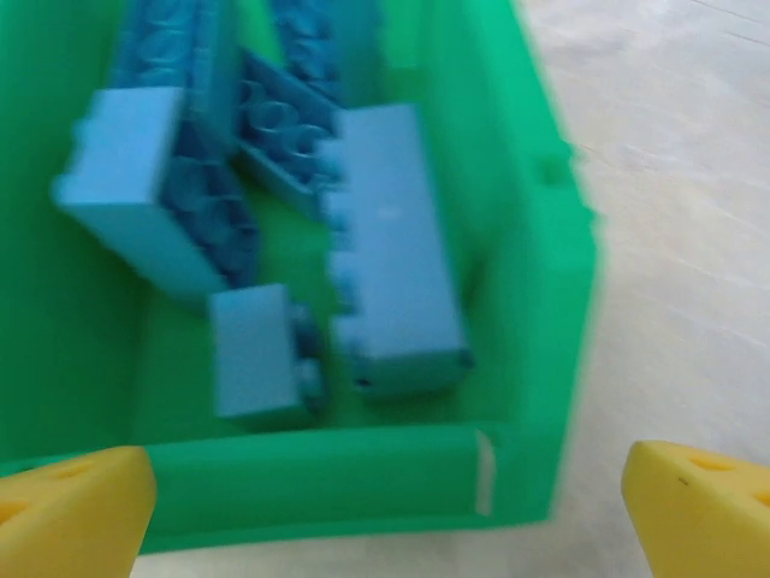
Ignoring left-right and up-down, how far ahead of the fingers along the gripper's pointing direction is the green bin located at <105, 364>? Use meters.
0.043 meters
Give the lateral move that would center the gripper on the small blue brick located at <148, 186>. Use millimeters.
48 millimeters left
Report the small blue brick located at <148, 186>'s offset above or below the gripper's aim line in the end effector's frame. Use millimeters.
50 millimeters up
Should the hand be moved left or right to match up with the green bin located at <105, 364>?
left
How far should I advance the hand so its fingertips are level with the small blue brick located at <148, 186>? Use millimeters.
25 millimeters
